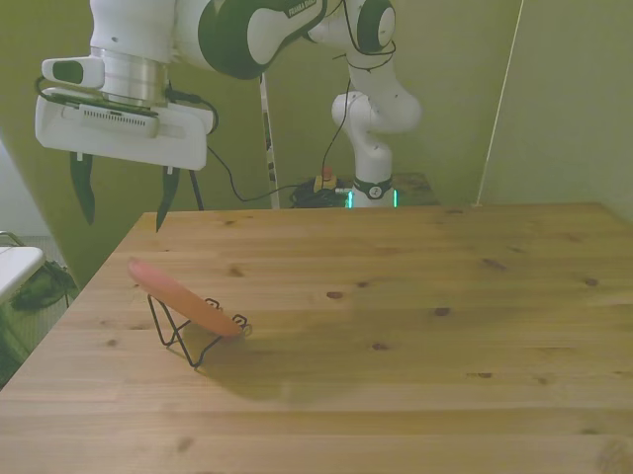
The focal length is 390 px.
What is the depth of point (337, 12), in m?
0.743
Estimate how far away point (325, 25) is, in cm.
77.3
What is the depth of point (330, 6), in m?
0.680
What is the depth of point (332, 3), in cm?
67.7
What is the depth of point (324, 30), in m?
0.783
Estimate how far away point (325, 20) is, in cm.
76.6
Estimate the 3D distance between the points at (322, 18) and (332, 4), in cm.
9.1
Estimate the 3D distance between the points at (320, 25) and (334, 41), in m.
0.043
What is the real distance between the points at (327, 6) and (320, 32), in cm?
12.1
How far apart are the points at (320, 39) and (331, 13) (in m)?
0.086
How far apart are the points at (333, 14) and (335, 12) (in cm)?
0.5
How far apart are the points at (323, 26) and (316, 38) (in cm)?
5.1
